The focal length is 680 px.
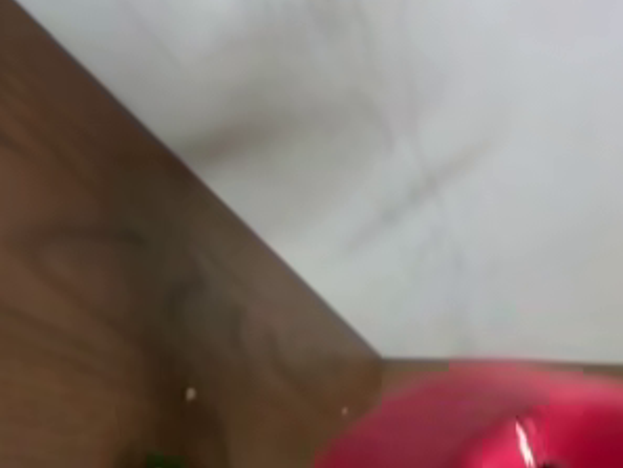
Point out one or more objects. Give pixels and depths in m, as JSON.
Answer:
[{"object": "pale wall", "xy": [479, 91], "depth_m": 0.361}]

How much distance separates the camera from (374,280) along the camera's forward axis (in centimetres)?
65.4

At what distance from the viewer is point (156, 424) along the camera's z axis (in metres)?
0.424

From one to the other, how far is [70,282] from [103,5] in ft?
0.458

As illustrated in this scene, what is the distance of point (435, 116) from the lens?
1.270 feet

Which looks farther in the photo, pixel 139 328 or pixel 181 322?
pixel 181 322

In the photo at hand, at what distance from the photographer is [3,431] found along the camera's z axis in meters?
0.301

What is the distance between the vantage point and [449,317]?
0.739 meters

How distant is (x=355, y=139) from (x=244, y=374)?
231 millimetres

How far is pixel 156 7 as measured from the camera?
32.1cm

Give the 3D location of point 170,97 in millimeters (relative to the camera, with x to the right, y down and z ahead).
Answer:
(-81, -78, 391)

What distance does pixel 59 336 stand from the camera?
1.121 feet

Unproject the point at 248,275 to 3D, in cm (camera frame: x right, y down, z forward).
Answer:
(-5.3, 3.5, 55.9)

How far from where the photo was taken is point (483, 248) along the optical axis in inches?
21.87

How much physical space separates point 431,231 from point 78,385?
29.3 cm

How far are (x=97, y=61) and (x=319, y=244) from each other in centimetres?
26.8

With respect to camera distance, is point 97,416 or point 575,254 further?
point 575,254
